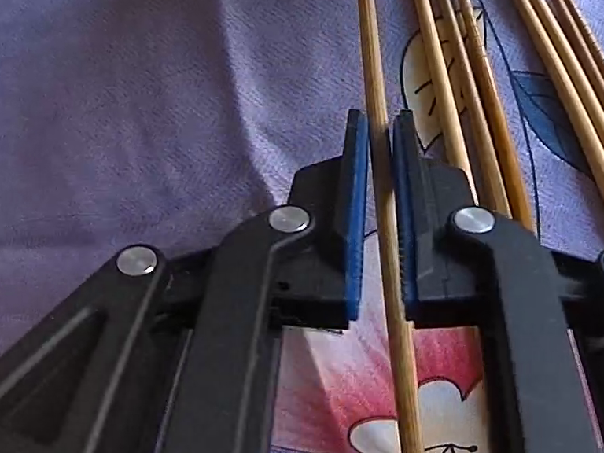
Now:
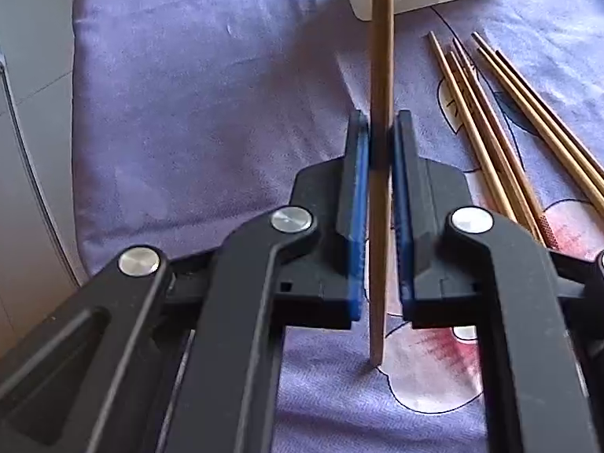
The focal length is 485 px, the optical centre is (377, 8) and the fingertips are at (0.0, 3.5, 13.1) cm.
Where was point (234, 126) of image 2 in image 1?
[45, 93]
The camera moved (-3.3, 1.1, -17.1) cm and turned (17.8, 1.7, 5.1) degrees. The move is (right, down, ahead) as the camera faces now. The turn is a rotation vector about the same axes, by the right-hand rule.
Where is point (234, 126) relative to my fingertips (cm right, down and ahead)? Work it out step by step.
In image 1: (45, 93)
Lens distortion: too large to triangulate
Depth by eye ≈ 30.1 cm
Right of the camera ≈ -9.3 cm
Down from the camera ≈ 7.7 cm
Offset = (right, down, depth) - fingertips = (-9.3, 7.7, 30.1) - (0.0, 3.5, 13.1) = (-9.3, 4.2, 17.0) cm
Would the fingertips close on that exact spot? no
